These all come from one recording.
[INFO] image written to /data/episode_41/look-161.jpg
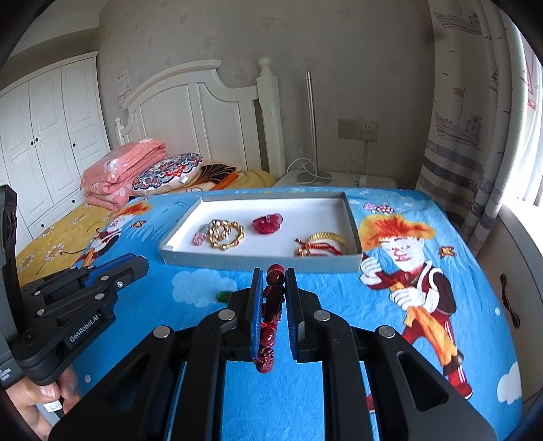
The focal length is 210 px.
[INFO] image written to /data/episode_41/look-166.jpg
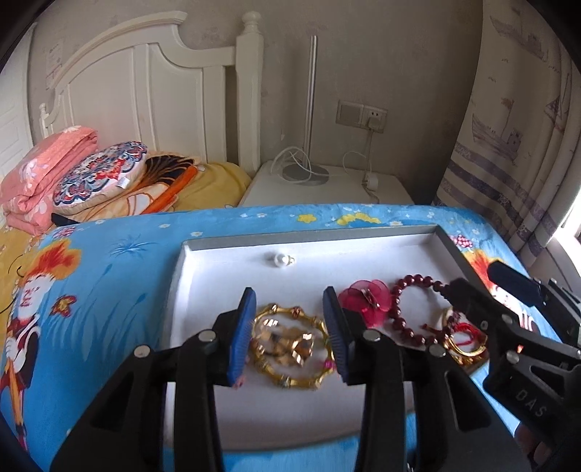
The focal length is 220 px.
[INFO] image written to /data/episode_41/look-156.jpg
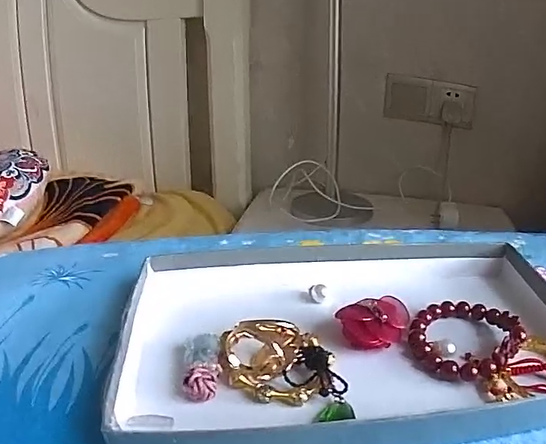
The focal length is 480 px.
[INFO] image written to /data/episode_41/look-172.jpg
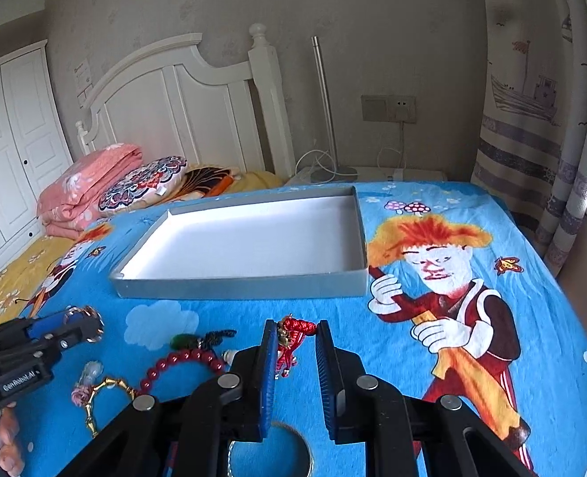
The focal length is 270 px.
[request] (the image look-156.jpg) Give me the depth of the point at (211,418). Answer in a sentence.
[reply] The estimated depth of the point at (211,418) from the camera is 0.232m.
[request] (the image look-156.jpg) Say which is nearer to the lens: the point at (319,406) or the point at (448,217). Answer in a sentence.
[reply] Between the point at (319,406) and the point at (448,217), the lens is nearest to the point at (319,406).
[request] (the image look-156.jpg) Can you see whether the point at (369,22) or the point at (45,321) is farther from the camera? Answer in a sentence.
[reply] Of the pair the point at (369,22) and the point at (45,321), the one farther out is the point at (369,22).
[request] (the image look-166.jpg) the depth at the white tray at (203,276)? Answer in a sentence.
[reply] Looking through the camera, the white tray at (203,276) is about 0.184m away.
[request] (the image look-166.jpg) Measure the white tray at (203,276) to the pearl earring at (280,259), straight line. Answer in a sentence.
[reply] Taking depth into account, the white tray at (203,276) and the pearl earring at (280,259) are 0.071m apart.
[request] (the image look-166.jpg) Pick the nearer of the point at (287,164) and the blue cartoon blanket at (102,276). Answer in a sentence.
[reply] From the camera's viewpoint, the closer of the point at (287,164) and the blue cartoon blanket at (102,276) is the blue cartoon blanket at (102,276).
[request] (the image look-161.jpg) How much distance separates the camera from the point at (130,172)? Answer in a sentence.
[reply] The distance between the lens and the point at (130,172) is 0.978m.
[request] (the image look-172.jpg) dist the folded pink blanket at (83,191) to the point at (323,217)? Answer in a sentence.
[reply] The folded pink blanket at (83,191) and the point at (323,217) sit about 1.114m from each other.
